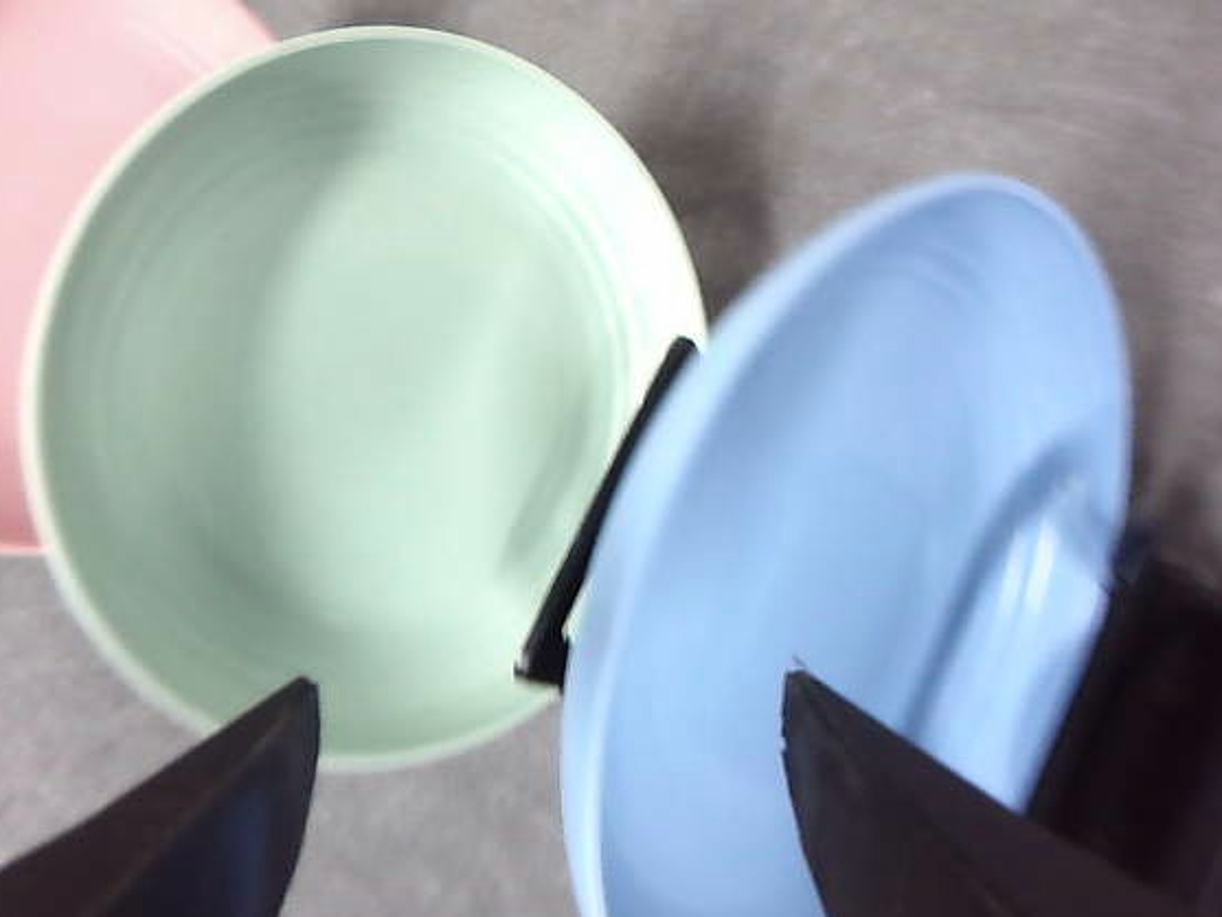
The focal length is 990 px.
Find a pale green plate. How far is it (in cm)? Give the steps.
Position in the image: (365, 303)
Endpoints: (193, 722), (487, 46)
Apparent size = sqrt((487 - 193)^2 + (722 - 46)^2) = 737 px
True size: about 18.9 cm
Depth = focal length * true size / apparent size = 990 * 18.9 / 737 = 25.4 cm
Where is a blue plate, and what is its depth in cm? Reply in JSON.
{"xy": [872, 494], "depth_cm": 24.8}
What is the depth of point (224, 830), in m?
0.10
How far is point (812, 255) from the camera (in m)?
0.20
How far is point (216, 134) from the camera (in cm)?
23.6
